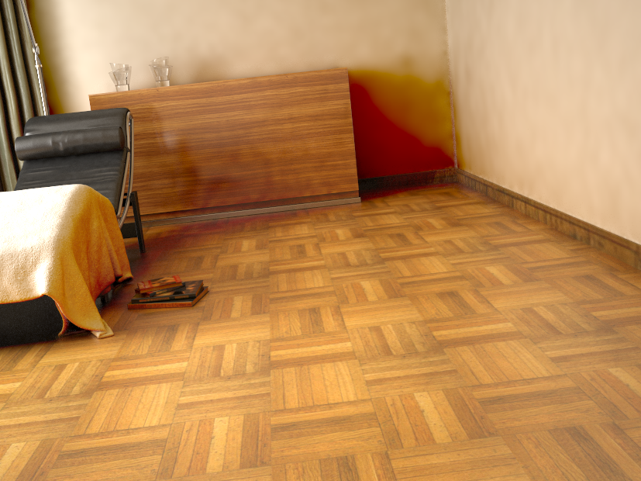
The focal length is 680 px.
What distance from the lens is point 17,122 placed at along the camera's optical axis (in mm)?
4369

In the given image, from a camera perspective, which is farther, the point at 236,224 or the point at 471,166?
the point at 471,166

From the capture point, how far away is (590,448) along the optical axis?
150 cm

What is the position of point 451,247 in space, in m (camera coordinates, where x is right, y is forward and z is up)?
(0.61, 3.22, -0.03)

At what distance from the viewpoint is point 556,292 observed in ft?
8.10

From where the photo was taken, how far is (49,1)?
15.0 ft

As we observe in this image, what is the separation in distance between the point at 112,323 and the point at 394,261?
1.24 m

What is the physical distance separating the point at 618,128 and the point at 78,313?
7.03 ft

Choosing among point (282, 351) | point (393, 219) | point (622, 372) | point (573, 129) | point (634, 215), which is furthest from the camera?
point (393, 219)

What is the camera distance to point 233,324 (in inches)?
97.7

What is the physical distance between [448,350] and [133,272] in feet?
6.04

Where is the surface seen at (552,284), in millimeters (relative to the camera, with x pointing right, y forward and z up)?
(857, 2565, -160)

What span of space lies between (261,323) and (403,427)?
92cm

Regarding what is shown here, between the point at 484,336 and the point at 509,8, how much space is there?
84.7 inches

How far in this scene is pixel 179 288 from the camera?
285 cm

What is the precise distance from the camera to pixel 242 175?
14.7 ft

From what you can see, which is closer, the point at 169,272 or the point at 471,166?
the point at 169,272

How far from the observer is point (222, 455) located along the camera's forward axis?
1.62 m

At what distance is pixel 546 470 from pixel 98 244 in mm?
1991

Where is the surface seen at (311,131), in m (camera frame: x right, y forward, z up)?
(-0.06, 4.46, 0.72)

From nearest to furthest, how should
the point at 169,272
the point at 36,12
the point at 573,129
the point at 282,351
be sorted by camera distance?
the point at 282,351
the point at 573,129
the point at 169,272
the point at 36,12

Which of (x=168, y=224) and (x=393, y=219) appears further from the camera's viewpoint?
(x=168, y=224)

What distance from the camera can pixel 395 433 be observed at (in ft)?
5.37
